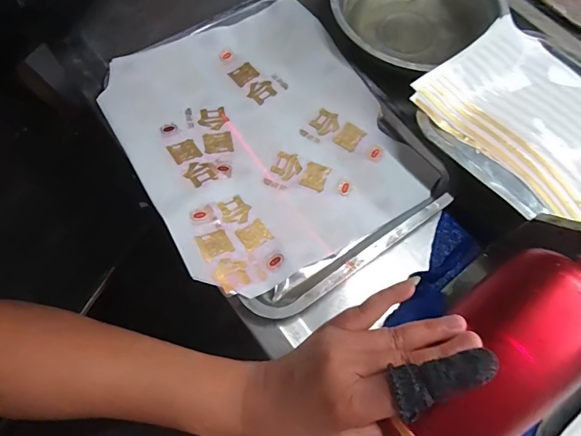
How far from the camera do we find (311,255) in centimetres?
39.2

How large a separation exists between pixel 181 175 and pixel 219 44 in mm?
190

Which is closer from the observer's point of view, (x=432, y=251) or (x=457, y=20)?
(x=432, y=251)

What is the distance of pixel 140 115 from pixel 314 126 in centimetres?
18.8

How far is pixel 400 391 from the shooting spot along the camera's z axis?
9.14 inches

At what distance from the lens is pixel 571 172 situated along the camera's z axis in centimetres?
39.2

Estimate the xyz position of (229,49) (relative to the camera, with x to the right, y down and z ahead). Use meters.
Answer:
(-0.074, -0.206, 0.486)

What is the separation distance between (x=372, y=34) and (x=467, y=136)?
0.656ft

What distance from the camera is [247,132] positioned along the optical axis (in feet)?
1.47

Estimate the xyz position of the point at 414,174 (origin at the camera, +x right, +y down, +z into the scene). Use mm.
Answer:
(130, -46, 427)

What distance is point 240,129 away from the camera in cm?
44.9

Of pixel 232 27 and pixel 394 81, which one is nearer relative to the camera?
pixel 394 81

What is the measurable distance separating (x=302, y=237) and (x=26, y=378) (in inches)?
9.63

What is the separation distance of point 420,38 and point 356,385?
436 mm

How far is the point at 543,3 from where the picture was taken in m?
0.50

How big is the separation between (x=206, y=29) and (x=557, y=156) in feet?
1.36

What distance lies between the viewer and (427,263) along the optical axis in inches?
15.73

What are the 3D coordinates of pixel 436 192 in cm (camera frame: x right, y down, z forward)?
(15.1, -2.6, 41.8)

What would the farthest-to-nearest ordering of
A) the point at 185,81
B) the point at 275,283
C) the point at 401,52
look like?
the point at 401,52
the point at 185,81
the point at 275,283

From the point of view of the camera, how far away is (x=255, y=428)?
26.7 cm

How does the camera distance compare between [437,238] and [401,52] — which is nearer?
[437,238]

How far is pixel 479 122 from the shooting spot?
400 millimetres

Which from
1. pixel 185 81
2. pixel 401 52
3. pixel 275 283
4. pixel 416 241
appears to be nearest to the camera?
pixel 275 283
